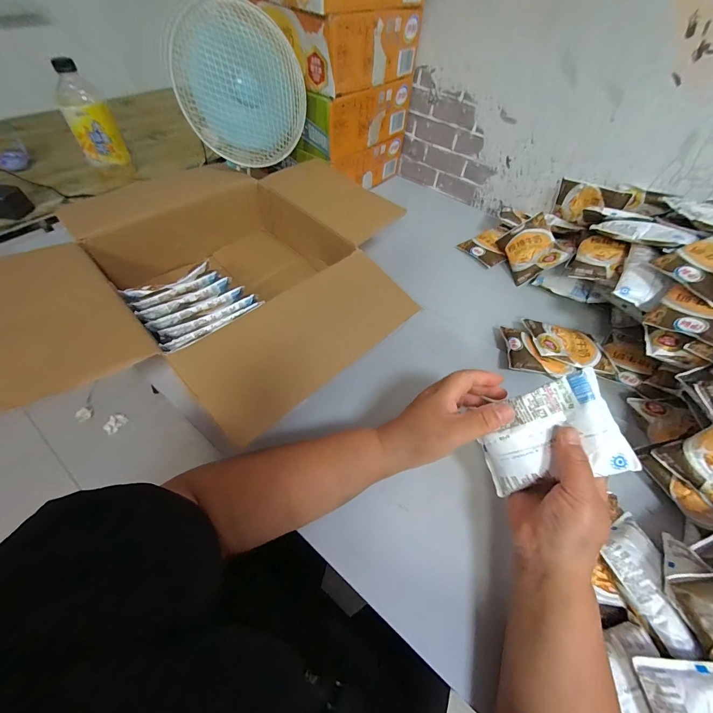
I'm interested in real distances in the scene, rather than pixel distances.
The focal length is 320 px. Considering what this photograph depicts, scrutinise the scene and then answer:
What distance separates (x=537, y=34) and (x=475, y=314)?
1.632 feet

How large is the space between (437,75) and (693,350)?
0.713 meters

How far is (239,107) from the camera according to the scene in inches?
20.06

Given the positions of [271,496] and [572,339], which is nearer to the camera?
[271,496]

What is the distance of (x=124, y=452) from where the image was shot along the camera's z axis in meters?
1.252

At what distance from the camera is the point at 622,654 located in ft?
0.917

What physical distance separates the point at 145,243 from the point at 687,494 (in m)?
0.867

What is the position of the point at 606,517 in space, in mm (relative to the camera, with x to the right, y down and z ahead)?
(214, 138, 269)

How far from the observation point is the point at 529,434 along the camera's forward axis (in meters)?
0.309

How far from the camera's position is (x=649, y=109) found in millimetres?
528

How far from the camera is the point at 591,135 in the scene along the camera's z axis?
59.2 centimetres

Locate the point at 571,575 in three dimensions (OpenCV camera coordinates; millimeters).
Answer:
(177, 180, 259)

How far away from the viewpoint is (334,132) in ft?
2.057

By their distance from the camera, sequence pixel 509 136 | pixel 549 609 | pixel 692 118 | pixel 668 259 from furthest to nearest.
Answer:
pixel 509 136, pixel 692 118, pixel 668 259, pixel 549 609

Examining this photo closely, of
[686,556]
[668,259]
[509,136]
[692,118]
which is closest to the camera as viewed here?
[686,556]

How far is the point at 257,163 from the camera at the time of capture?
606mm

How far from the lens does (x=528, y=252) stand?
616mm

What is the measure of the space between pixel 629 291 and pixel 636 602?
398 mm

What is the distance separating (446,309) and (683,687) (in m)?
0.485

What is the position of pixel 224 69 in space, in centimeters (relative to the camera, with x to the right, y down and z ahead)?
(-19.7, -43.0, 47.1)

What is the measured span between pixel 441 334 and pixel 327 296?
0.220m

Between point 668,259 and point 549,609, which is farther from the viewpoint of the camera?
point 668,259
